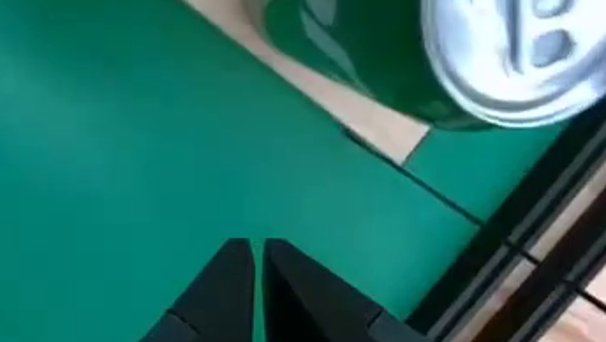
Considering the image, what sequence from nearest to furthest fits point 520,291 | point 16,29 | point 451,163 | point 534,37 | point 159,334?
1. point 159,334
2. point 534,37
3. point 16,29
4. point 451,163
5. point 520,291

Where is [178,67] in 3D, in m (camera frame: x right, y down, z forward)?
(-0.059, -0.049, 0.267)

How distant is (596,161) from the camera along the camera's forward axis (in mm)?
349

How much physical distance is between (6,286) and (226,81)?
0.500ft

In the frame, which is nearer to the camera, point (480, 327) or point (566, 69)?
point (566, 69)

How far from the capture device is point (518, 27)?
120 mm

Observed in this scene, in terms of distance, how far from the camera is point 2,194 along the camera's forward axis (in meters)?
0.257

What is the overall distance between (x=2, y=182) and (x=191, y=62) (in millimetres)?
107

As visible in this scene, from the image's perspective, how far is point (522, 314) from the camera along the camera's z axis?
377 millimetres

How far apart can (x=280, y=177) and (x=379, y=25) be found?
0.187 m

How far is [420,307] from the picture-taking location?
0.363 metres

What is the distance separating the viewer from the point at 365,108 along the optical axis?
0.256 m

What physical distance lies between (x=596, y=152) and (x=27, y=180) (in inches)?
12.07

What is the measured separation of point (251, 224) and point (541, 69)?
0.668ft

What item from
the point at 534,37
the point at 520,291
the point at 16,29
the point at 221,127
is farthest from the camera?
the point at 520,291

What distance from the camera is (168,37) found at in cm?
26.1

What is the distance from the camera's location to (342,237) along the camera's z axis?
1.080 feet

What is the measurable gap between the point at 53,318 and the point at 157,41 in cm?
15.5

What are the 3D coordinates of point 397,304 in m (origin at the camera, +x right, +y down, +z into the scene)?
(0.055, 0.080, 0.358)

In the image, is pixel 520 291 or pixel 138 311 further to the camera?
pixel 520 291

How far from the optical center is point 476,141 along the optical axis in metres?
0.336

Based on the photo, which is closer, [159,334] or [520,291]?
[159,334]

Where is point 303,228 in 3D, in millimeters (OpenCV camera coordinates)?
(-1, 31, 319)
